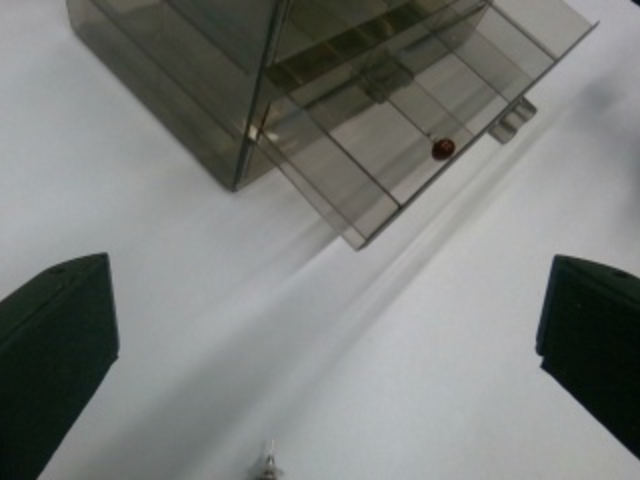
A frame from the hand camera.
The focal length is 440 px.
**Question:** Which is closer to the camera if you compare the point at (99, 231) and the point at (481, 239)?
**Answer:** the point at (99, 231)

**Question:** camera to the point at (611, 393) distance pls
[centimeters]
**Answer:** 7.8 cm

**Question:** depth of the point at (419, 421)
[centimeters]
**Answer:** 18.9 cm

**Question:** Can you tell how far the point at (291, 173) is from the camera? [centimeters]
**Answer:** 18.1 cm

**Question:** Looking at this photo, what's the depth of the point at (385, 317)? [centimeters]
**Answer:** 20.7 cm

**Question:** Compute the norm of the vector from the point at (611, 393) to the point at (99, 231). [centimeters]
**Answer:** 18.0 cm

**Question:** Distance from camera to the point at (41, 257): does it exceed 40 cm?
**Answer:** no

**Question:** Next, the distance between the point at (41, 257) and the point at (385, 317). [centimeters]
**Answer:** 15.2 cm

